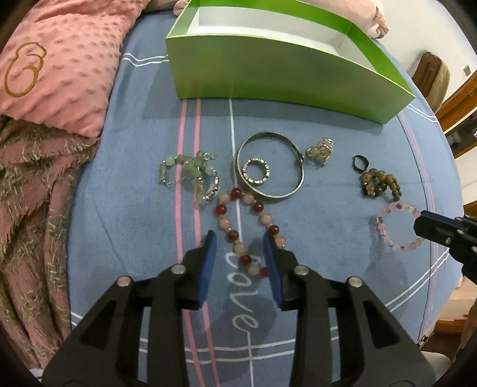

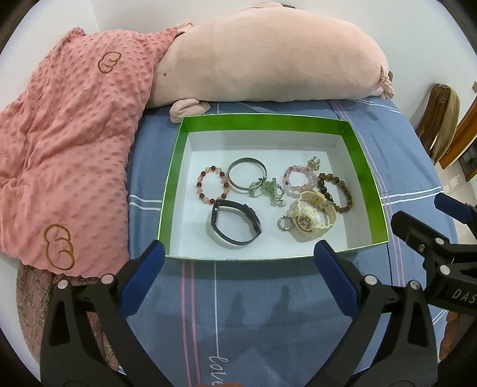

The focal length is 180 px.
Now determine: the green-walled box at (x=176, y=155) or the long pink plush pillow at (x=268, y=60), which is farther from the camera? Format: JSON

{"estimate": "long pink plush pillow"}

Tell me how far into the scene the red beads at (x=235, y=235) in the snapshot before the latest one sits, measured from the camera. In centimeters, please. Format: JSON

{"estimate_cm": 12.9}

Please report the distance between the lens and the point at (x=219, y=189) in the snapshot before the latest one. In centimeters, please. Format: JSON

{"estimate_cm": 13.9}

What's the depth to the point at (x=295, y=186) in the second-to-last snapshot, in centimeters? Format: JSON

{"estimate_cm": 14.7}

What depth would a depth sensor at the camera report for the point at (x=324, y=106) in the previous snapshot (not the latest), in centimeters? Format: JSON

{"estimate_cm": 17.1}

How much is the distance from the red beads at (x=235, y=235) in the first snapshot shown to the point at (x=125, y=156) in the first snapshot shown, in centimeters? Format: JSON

{"estimate_cm": 11.6}

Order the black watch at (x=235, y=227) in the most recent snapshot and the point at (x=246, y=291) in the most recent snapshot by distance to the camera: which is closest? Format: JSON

{"estimate": "point at (x=246, y=291) in the most recent snapshot"}

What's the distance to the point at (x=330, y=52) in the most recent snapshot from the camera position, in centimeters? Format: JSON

{"estimate_cm": 26.1}

